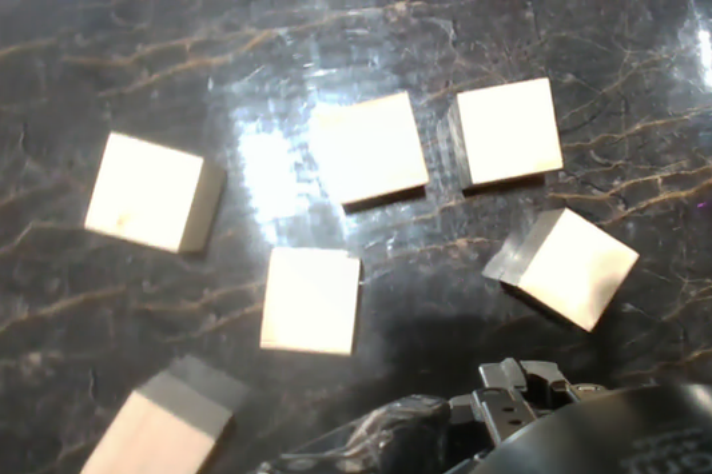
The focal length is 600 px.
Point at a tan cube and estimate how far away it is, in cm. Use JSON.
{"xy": [314, 274], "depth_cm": 31.5}
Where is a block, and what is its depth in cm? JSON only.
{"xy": [156, 191], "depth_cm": 30.8}
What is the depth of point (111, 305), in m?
0.354
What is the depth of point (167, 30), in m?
0.355
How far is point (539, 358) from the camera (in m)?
0.376
